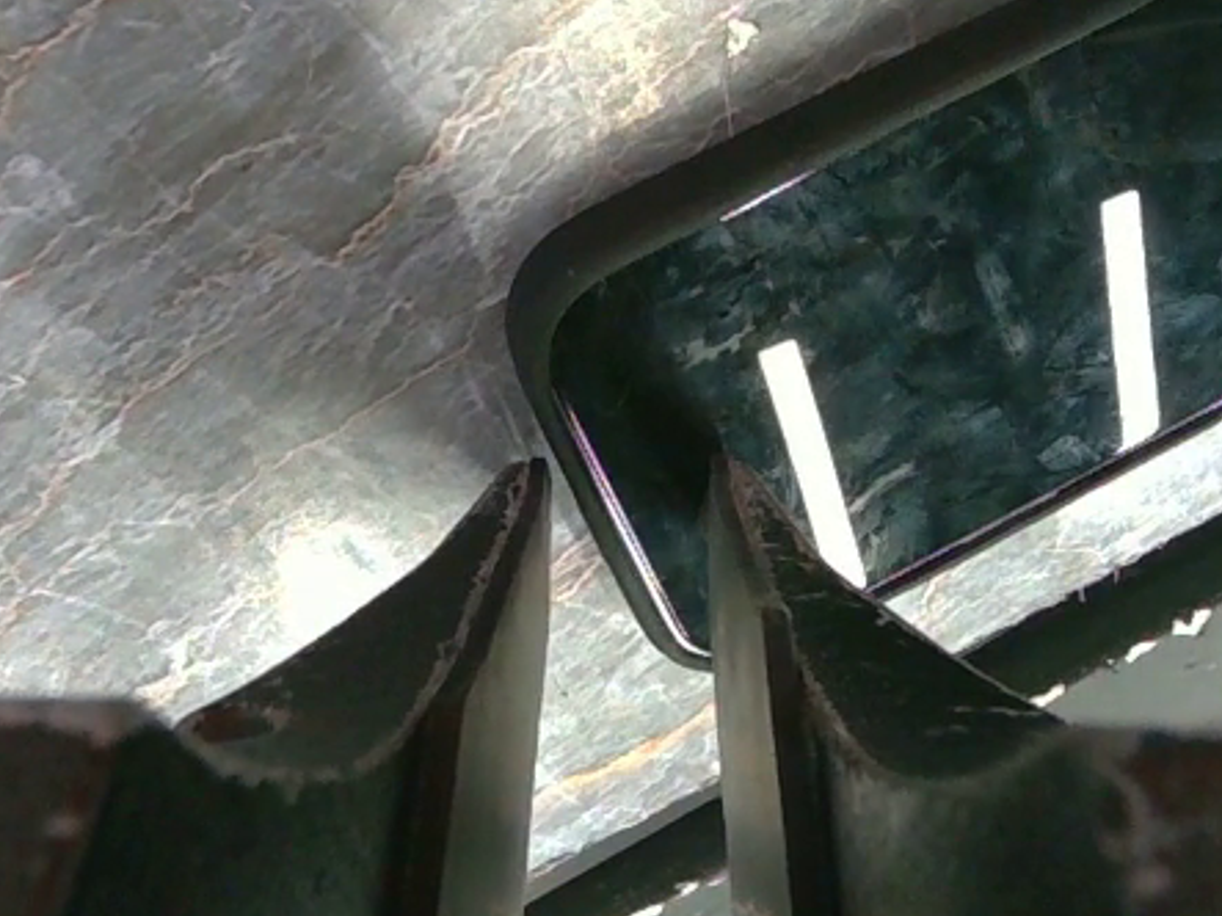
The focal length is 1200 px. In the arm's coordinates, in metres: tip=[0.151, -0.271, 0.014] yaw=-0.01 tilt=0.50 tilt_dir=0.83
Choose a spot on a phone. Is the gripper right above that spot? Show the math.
Phone: at (953, 291)
Spot straight below the gripper: (628, 486)
Offset right in the image ≈ 0.042 m
Offset up in the image ≈ 0.021 m
Image right, in the arm's axes = (cos(yaw), sin(yaw)) = (cos(-0.01), sin(-0.01)) = (1.000, -0.010)
Image up, in the arm's axes = (-sin(yaw), cos(yaw)) = (0.010, 1.000)
Move = offset right × image right + offset up × image up = 0.042 × (1.000, -0.010) + 0.021 × (0.010, 1.000) = (0.042, 0.021) m
Goal = tip + move = (0.151, -0.271) + (0.042, 0.021) = (0.193, -0.250) m
Distance to move = √(0.042² + 0.021²) = 0.047 m
Lined up (within 0.02 m)? 0.047 ≥ 0.02, so no
